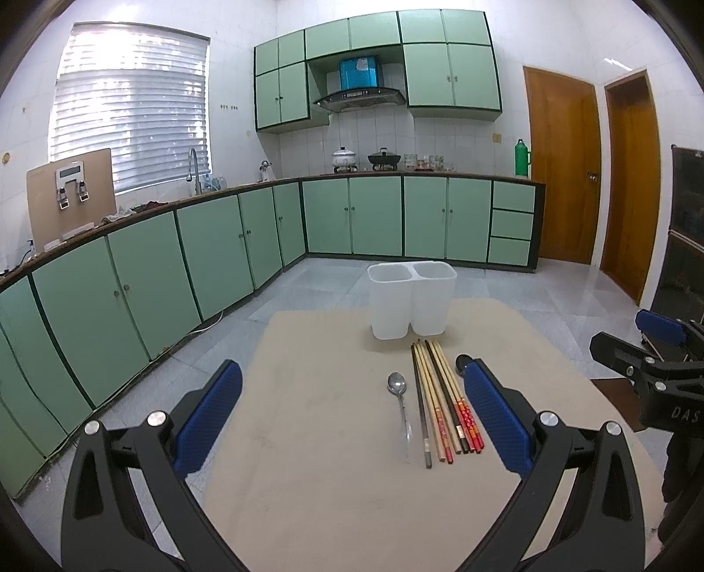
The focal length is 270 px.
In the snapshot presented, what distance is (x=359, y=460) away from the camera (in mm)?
269

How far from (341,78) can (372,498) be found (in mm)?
2897

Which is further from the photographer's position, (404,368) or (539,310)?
(539,310)

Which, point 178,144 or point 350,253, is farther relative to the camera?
point 350,253

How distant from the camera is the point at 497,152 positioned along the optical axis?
212.7cm

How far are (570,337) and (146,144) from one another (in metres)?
2.996

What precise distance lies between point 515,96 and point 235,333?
123.93 inches

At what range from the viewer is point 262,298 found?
73.17 inches

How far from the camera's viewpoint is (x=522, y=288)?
1752 millimetres

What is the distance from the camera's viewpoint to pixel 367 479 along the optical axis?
0.801 ft

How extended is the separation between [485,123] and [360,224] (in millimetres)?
1634

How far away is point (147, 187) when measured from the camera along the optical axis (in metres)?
1.374

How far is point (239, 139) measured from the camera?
216.8cm

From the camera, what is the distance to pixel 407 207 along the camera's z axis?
214.5 cm

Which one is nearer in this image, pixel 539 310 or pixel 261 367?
pixel 261 367

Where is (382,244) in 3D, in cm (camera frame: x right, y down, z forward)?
(25.4, -38.2, 236.3)

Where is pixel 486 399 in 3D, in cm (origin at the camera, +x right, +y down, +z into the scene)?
(4.9, 4.1, 8.6)
